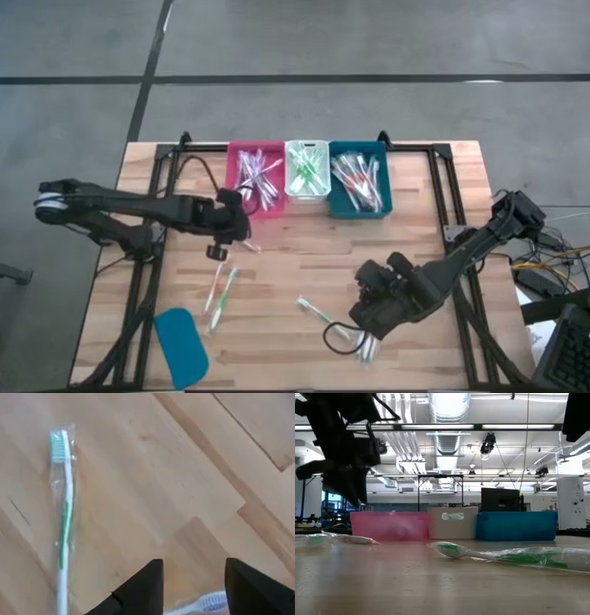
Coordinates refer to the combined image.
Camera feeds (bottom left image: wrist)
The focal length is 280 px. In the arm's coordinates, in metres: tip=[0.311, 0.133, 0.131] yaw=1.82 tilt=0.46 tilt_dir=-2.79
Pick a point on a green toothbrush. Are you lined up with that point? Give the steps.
Green toothbrush: pixel (66, 520)
Going straight down, the gripper lands at: (193, 563)
Error right in the image ~ -0.115 m
Error up in the image ~ 0.039 m
Image right, in the arm's axes = (cos(yaw), sin(yaw)) = (cos(1.82), sin(1.82)) = (-0.247, 0.969)
Image up, in the arm's axes = (-sin(yaw), cos(yaw)) = (-0.969, -0.247)
Move = error right * image right + error up * image up = -0.115 * (-0.247, 0.969) + 0.039 * (-0.969, -0.247) = (-0.009, -0.121) m
Goal = tip + move = (0.311, 0.133) + (-0.009, -0.121) = (0.302, 0.012) m
Length of the move = sqrt((-0.009)**2 + (-0.121)**2) = 0.121 m
Lined up (within 0.02 m)? 0.121 >= 0.02, so no
